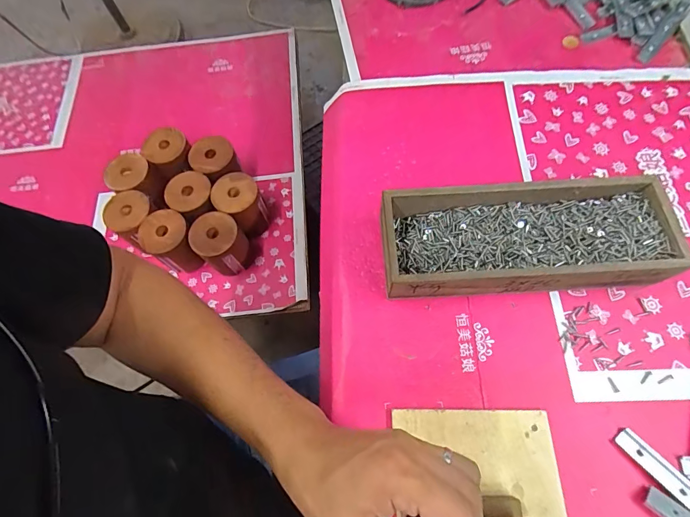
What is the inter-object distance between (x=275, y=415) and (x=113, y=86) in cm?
101.7

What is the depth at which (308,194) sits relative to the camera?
105.0 centimetres

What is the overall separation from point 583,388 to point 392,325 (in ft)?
0.635

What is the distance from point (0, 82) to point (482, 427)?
1.382m

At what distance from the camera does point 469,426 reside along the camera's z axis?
35.7 cm

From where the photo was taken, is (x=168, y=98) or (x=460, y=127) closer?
(x=460, y=127)

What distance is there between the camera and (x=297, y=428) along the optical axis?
0.262m

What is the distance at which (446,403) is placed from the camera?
1.205ft

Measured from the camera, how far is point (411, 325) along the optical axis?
15.78 inches

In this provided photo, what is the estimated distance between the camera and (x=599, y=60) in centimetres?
52.3

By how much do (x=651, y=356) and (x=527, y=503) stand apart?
0.640ft

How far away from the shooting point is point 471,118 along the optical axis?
0.491 meters

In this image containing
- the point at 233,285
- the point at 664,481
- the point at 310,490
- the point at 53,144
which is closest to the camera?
the point at 310,490

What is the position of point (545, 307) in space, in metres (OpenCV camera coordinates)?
(0.212, 0.052, 0.404)

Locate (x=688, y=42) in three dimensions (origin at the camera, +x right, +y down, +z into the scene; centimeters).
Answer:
(47.2, -29.7, 52.4)

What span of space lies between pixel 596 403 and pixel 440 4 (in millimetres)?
578

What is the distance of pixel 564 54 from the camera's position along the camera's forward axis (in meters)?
0.532

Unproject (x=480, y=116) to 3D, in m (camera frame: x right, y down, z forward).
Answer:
(0.175, -0.184, 0.493)

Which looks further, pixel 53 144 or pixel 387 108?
pixel 53 144

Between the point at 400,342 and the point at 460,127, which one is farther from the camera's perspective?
the point at 460,127

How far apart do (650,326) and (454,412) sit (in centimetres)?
22.7

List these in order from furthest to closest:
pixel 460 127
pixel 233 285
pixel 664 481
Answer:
pixel 233 285 > pixel 460 127 > pixel 664 481

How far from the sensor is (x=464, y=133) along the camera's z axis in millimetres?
487
